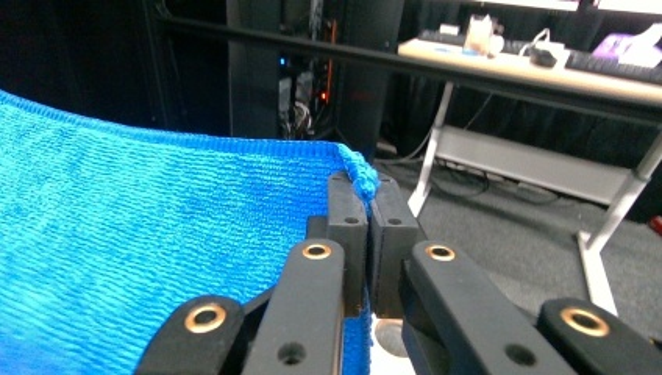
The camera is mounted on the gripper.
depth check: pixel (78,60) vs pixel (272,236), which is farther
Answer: pixel (78,60)
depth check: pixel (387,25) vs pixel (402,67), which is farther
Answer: pixel (387,25)
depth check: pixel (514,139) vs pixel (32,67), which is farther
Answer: pixel (514,139)
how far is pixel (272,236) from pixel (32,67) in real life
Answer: 127.0 cm
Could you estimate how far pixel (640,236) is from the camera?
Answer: 154.9 cm
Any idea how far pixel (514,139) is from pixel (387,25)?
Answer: 89.9 cm
